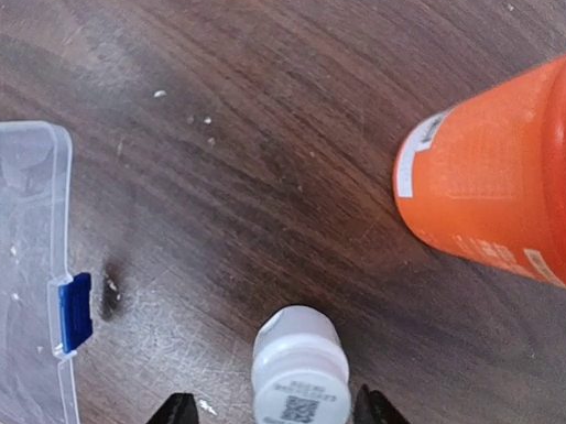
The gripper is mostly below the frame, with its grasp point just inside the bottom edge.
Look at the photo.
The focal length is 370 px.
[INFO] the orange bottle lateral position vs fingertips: 4.5 cm right.
